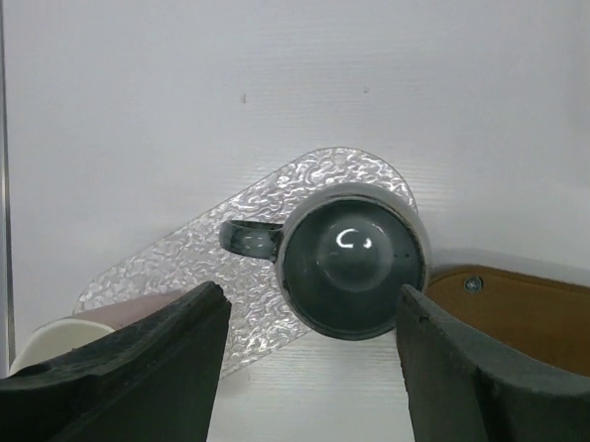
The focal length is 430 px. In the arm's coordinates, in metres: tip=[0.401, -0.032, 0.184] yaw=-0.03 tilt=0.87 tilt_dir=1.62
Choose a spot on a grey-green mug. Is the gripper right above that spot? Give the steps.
Grey-green mug: at (347, 252)
Going straight down, the gripper lands at: (332, 267)
Gap right in the image ≈ 0.008 m
Gap up in the image ≈ 0.008 m
Image right, in the arm's axes = (cos(yaw), sin(yaw)) = (cos(-0.03), sin(-0.03)) = (1.000, -0.030)
Image up, in the arm's axes = (-sin(yaw), cos(yaw)) = (0.030, 1.000)
Move = gap right × image right + gap up × image up = 0.008 × (1.000, -0.030) + 0.008 × (0.030, 1.000) = (0.008, 0.008) m
Goal = tip + move = (0.401, -0.032) + (0.008, 0.008) = (0.409, -0.024) m
Length of the move = √(0.008² + 0.008²) = 0.011 m
Lined up (within 0.02 m)? 0.011 < 0.02, so yes
